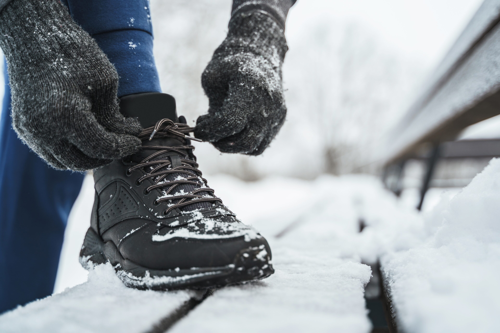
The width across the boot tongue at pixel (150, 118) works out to 85 mm.
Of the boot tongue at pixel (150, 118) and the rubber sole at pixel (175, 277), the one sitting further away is the boot tongue.
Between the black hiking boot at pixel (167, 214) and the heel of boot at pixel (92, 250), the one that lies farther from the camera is the heel of boot.
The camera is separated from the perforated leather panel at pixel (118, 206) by 415 mm.
